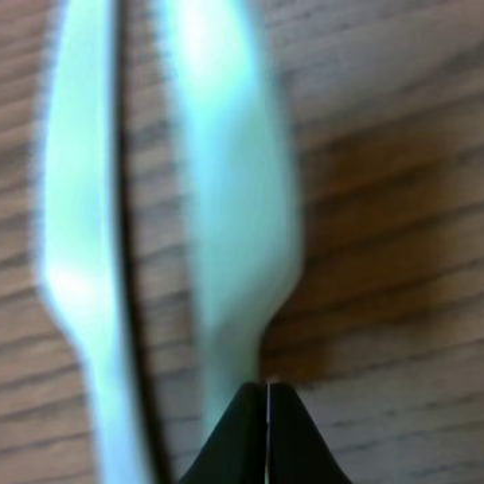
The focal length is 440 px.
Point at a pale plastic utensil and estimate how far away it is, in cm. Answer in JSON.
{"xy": [230, 132], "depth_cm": 9.2}
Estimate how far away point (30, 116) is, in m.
0.10
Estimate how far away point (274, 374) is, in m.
0.10
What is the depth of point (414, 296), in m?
0.10
